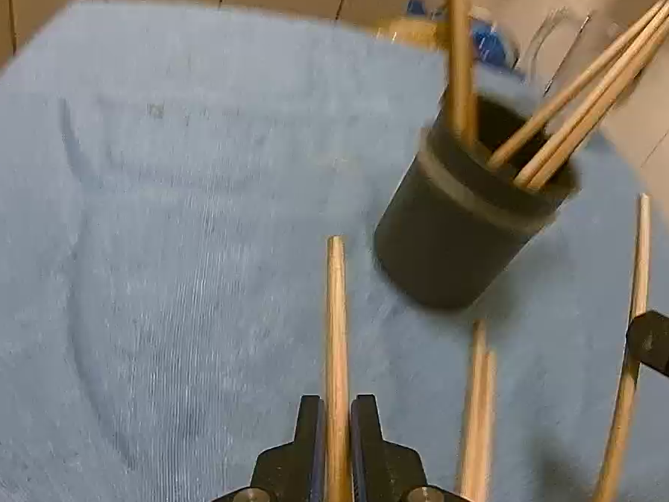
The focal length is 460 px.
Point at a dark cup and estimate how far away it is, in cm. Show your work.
Position in the image: (455, 222)
Edges: (412, 162), (519, 251)
Span in the image = sqrt((519 - 412)^2 + (251 - 162)^2) = 139 px
True span ≈ 6.8 cm
Distance = focal length * true span / span in the image = 460 * 6.8 / 139 = 22.5 cm
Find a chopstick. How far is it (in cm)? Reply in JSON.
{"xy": [625, 394], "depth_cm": 15.4}
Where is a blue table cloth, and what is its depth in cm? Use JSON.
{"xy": [82, 333], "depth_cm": 18.9}
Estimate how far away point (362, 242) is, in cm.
27.2
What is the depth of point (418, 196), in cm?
21.8
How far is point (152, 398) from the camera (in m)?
0.183
